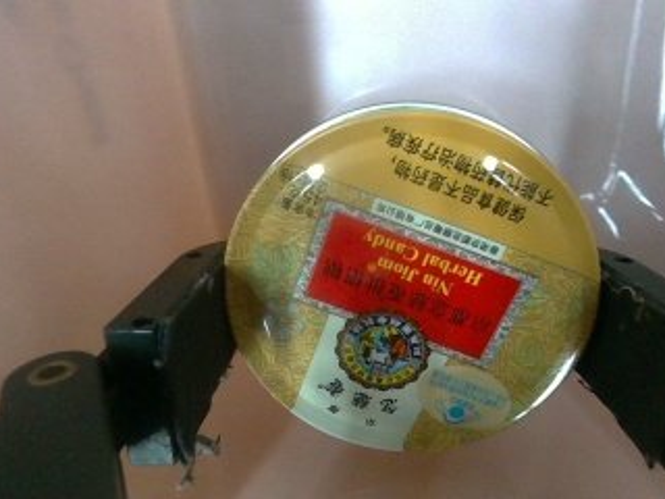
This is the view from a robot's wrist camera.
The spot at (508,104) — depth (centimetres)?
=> 10.4 centimetres.
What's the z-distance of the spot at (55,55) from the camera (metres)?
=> 0.119 metres.
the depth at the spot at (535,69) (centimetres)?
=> 9.9 centimetres.
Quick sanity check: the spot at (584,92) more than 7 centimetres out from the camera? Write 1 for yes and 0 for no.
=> 1
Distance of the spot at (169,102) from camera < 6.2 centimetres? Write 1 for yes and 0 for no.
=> 0
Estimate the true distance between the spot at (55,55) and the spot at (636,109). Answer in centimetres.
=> 14.3 centimetres.
